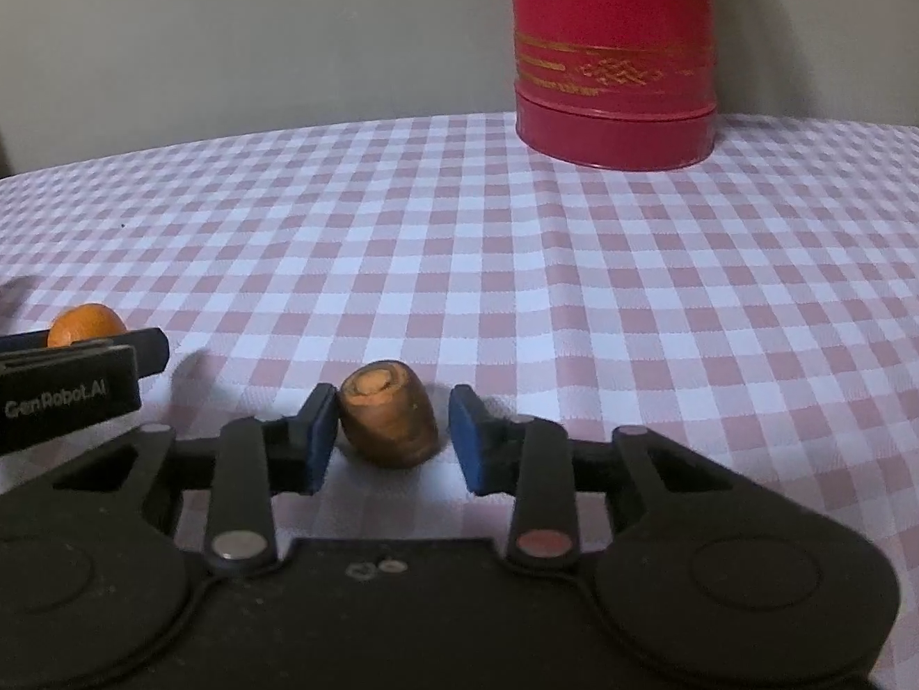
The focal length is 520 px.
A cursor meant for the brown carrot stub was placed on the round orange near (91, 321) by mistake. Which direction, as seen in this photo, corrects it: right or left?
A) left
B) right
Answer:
B
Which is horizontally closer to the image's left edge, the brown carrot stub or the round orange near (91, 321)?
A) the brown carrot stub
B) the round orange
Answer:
B
